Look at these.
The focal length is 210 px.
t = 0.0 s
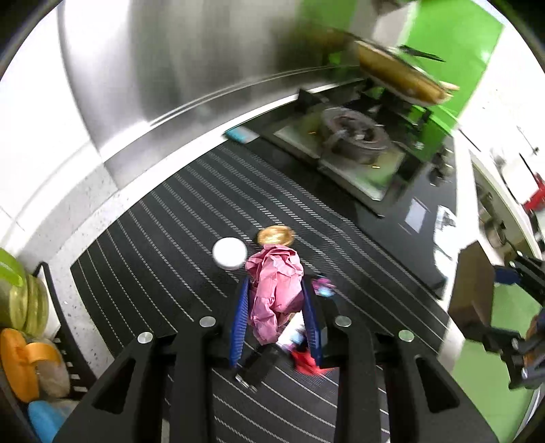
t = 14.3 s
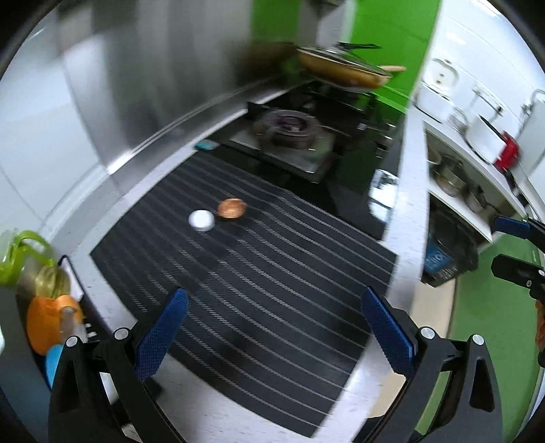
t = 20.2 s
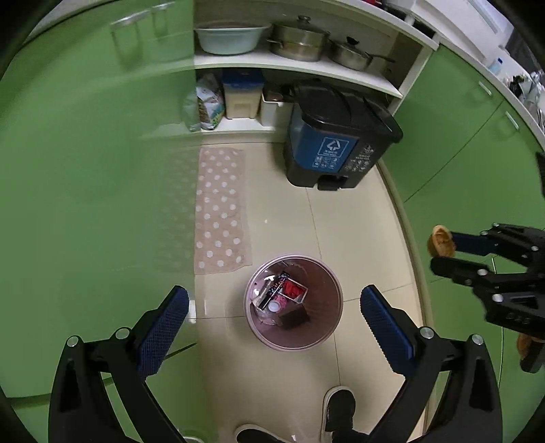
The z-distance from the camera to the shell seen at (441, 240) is 14.4 cm.
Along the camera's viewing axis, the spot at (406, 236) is 85.9 cm out.
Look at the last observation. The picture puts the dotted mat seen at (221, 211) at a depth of 79.1 cm.
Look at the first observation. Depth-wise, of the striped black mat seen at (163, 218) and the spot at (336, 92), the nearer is the striped black mat seen at (163, 218).
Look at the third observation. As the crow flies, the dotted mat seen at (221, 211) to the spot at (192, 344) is 49.3 cm.
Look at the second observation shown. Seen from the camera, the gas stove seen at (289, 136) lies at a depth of 37.7 cm.
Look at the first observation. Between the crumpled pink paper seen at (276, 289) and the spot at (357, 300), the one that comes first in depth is the crumpled pink paper seen at (276, 289).
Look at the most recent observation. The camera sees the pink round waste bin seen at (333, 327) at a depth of 40.6 cm.
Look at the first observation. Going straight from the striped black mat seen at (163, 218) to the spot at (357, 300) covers 24.1 cm.
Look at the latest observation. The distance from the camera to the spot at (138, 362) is 5.3 cm.
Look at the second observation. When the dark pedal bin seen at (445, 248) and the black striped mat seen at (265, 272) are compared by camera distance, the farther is the dark pedal bin.
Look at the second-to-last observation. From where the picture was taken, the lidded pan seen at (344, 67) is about 42.4 cm away.
